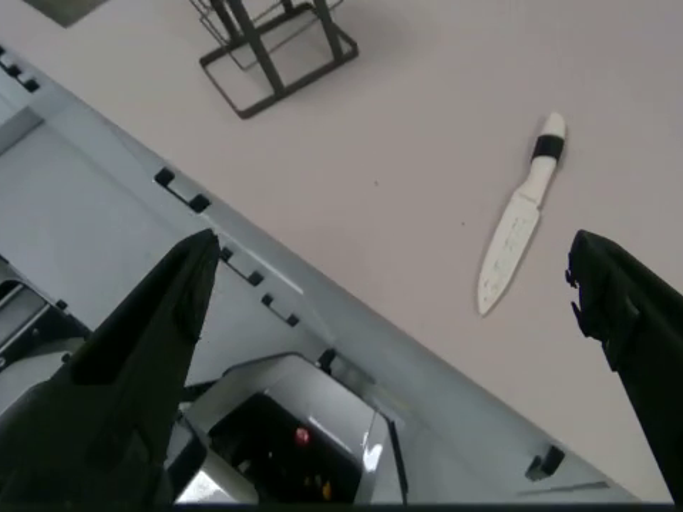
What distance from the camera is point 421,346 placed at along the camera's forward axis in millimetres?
335

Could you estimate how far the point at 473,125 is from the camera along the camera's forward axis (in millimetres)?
408

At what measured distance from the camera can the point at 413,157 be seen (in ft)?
1.34

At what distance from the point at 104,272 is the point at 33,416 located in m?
1.53

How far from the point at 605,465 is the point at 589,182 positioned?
0.21m

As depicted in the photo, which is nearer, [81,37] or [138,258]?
[81,37]

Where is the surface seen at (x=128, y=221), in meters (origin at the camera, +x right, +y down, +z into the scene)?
(-0.656, -0.108, 1.457)

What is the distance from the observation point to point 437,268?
14.04 inches

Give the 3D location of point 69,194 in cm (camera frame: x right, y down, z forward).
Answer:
(-90.7, -20.7, 157.6)

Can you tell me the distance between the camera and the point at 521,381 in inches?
12.11

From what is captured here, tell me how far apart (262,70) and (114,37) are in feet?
0.78

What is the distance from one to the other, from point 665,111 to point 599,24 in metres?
0.12

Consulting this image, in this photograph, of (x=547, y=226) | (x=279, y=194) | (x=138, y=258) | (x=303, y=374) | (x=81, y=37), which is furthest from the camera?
(x=138, y=258)

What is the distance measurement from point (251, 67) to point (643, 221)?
41.2cm

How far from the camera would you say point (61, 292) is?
1483 mm

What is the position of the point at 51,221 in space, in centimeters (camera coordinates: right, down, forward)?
(-95.9, -11.6, 157.2)

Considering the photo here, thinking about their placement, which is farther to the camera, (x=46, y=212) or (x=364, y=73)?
(x=46, y=212)

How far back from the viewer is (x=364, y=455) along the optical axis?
93.0 centimetres

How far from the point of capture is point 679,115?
0.37 meters

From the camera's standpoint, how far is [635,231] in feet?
1.09

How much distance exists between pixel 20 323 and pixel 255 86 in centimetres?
31.9

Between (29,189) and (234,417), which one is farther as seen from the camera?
(29,189)

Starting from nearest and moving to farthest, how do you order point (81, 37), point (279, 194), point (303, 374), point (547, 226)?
point (547, 226), point (279, 194), point (81, 37), point (303, 374)
